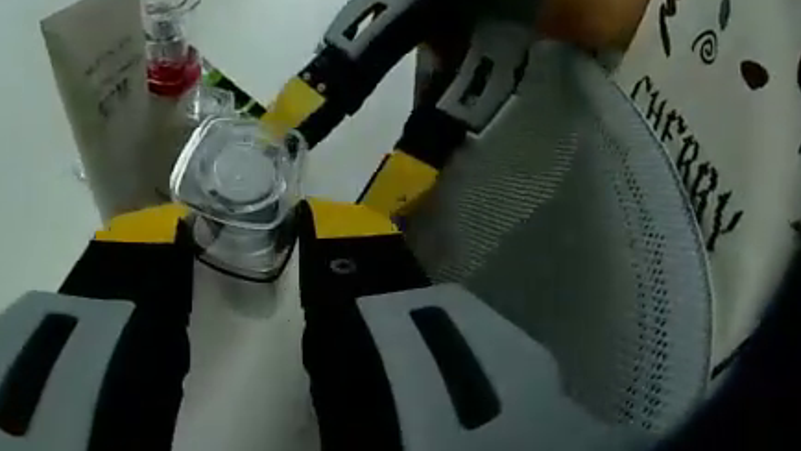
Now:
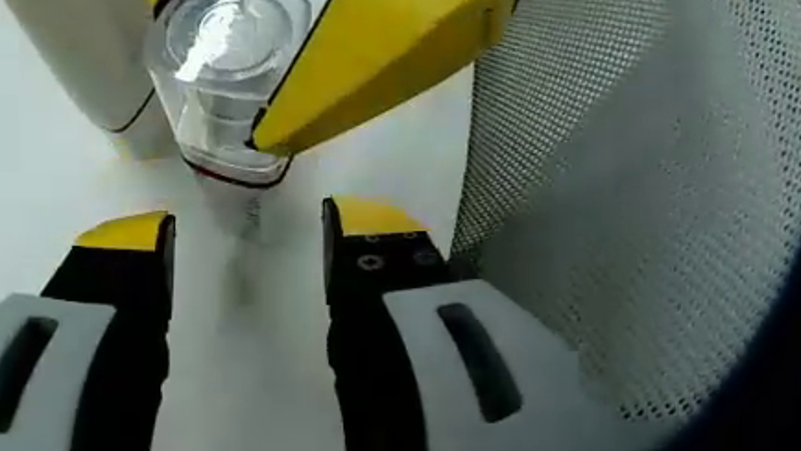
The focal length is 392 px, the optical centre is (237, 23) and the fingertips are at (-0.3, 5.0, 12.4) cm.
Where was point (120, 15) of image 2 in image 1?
[149, 179]
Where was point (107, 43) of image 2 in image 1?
[137, 198]
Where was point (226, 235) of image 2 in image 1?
[229, 308]
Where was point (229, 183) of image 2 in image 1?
[235, 277]
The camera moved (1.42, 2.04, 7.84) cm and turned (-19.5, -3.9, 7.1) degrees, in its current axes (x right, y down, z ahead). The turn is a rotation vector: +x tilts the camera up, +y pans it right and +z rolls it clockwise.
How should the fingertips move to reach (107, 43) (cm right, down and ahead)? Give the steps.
Match in image 1: (137, 198)
Lens distortion: noticeable, but triangulation still works here
With the camera's turn undone = (137, 198) rotated by (19.5, 3.9, -7.1) degrees = (185, 61)
Shift in x = 185 − 107 = 78 px
Pixels from centre = 185 − 237 = -52 px
Depth = (focal length × move right − pixels from centre × move ahead) ÷ shift = (392 × 1.42 − (-52) × 7.84) ÷ 78 = (556.64 − (-407.68)) ÷ 78 = 964.32 ÷ 78 = 12.4 cm
Right of the camera ≈ -4.3 cm
Down from the camera ≈ 0.7 cm
From the fingertips = (right, down, depth) − fingertips = (-4.3, 0.7, 12.4) − (-0.3, 5.0, 12.4) = (-4.0, -4.3, 0.0) cm
Between the fingers? no
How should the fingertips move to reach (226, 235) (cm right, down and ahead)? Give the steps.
Match in image 1: (229, 308)
Lens distortion: too large to triangulate
Depth ≈ 15.2 cm
Right of the camera ≈ -0.5 cm
Down from the camera ≈ 9.2 cm
From the fingertips = (right, down, depth) − fingertips = (-0.5, 9.2, 15.2) − (-0.3, 5.0, 12.4) = (-0.2, 4.2, 2.8) cm
Between the fingers? no
